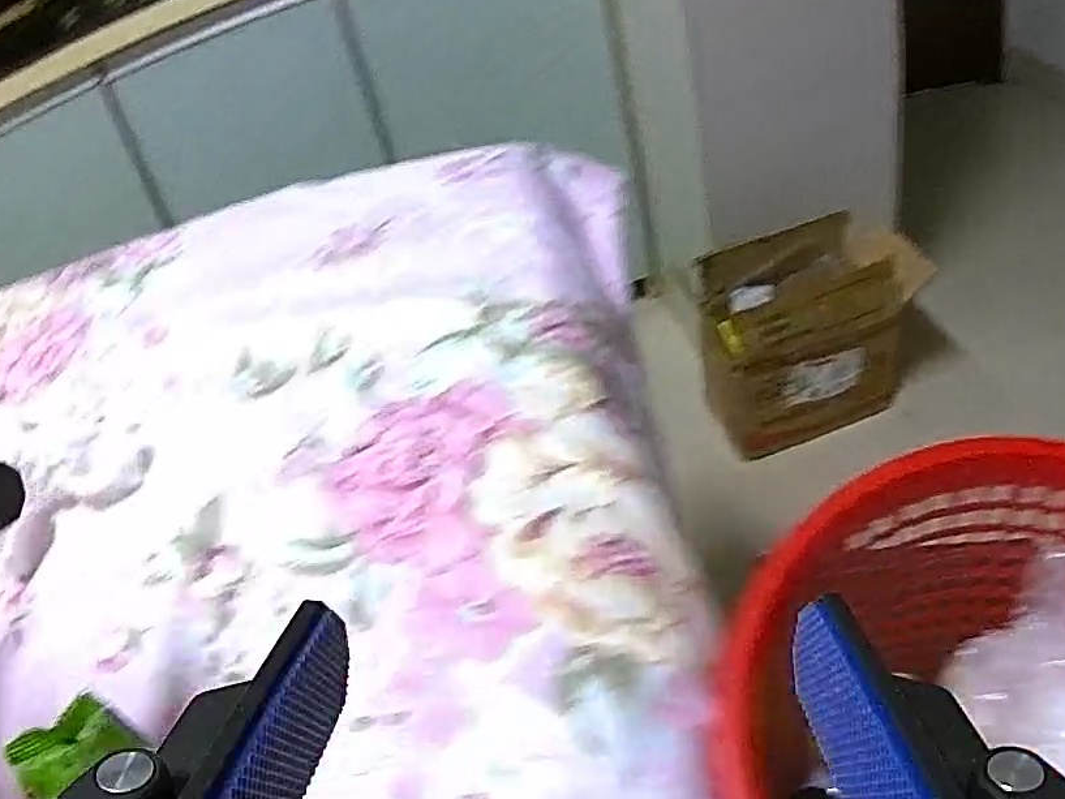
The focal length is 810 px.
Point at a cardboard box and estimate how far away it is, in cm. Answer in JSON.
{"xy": [799, 308], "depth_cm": 100.9}
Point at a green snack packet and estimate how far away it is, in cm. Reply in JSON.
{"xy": [46, 761], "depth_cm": 19.5}
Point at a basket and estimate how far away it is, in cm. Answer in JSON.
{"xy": [930, 544], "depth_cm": 27.7}
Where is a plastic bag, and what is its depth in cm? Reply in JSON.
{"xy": [1031, 684], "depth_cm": 23.6}
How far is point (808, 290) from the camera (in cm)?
102.4
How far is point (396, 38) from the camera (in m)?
1.03
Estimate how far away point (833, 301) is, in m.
1.01
